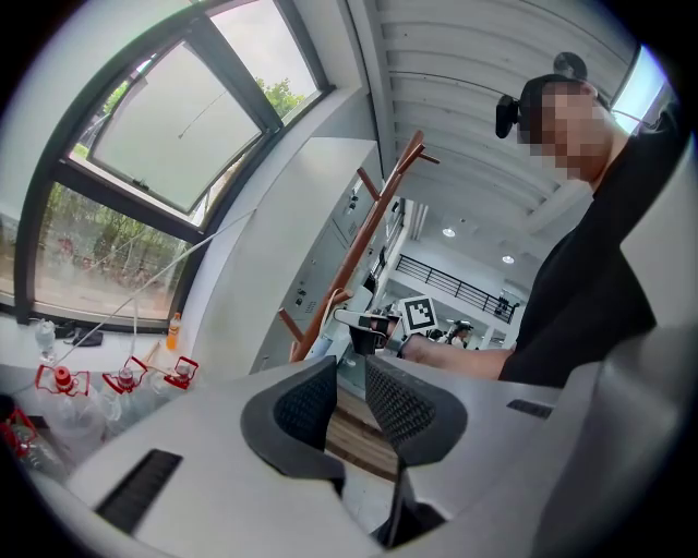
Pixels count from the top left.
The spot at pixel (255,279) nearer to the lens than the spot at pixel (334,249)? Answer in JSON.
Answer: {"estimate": true}
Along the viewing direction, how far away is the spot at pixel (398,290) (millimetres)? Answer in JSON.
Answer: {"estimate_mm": 5878}
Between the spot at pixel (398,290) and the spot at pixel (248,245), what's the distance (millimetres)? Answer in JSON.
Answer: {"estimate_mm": 5689}
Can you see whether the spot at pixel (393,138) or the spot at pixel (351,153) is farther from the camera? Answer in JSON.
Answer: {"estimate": "spot at pixel (393,138)"}
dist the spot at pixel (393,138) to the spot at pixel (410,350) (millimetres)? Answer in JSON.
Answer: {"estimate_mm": 2198}
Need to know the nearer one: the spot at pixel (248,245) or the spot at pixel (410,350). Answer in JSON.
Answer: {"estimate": "spot at pixel (410,350)"}
